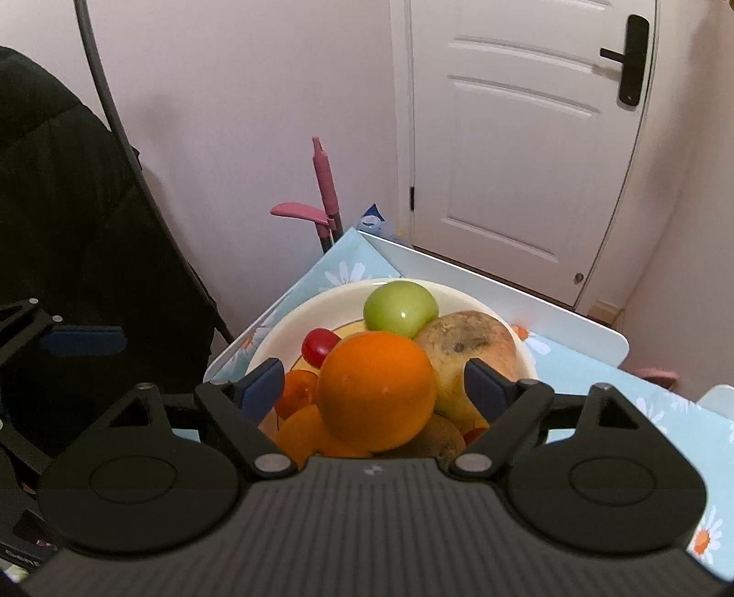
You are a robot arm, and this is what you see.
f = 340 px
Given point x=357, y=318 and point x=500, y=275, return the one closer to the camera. point x=357, y=318
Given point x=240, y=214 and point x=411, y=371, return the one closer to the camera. point x=411, y=371
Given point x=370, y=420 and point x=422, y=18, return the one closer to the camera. point x=370, y=420
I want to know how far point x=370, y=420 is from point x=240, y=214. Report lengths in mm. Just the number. 730
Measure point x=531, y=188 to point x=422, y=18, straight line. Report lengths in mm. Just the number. 671
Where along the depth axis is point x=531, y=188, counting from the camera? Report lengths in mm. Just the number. 1035
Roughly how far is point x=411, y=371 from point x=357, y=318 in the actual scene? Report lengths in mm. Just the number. 143
